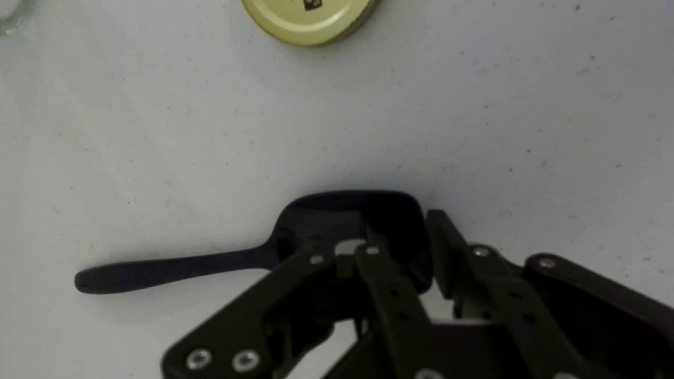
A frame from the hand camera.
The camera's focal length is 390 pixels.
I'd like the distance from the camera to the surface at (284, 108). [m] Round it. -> 0.19
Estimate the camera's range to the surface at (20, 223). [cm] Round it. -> 29
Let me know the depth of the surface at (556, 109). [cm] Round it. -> 16
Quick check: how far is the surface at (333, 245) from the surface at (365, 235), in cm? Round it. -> 2
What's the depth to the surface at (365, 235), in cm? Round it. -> 18
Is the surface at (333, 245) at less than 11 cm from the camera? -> no
